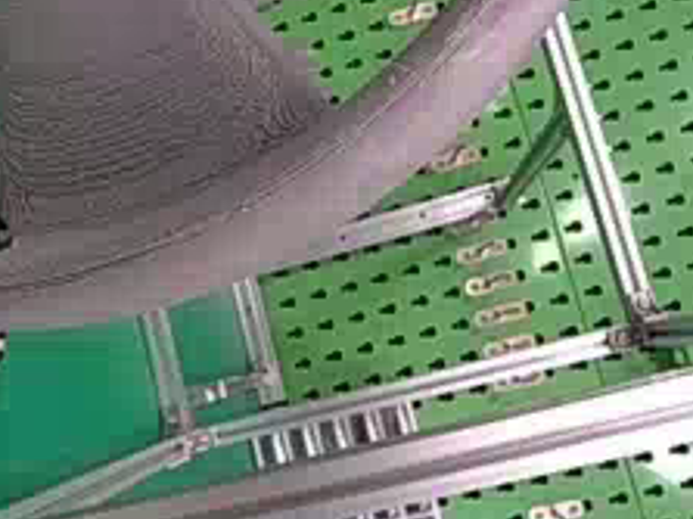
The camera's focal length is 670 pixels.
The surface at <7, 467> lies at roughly 35 cm from the camera.
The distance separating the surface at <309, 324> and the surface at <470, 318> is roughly 25 cm.
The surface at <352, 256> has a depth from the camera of 107 cm.
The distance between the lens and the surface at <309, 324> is 106 cm.
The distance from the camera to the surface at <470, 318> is 104 cm.
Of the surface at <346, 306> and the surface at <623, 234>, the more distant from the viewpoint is the surface at <346, 306>.
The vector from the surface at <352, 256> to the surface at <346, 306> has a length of 8 cm.
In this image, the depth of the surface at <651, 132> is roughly 106 cm.
